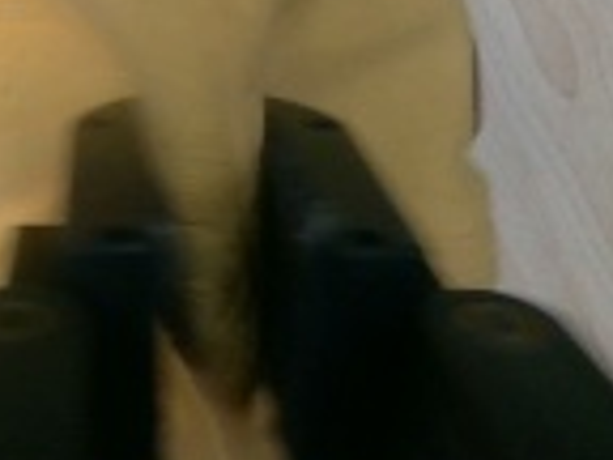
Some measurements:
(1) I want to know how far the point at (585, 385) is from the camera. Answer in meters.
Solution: Approx. 0.072 meters
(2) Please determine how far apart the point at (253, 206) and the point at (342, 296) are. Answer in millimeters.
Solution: Approx. 22 millimeters
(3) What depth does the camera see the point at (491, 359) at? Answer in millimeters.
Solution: Approx. 73 millimeters
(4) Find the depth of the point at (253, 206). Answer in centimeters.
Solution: Approx. 9.9 centimeters
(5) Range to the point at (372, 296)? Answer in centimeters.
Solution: Approx. 8.1 centimeters
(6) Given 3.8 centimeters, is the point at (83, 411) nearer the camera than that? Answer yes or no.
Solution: No
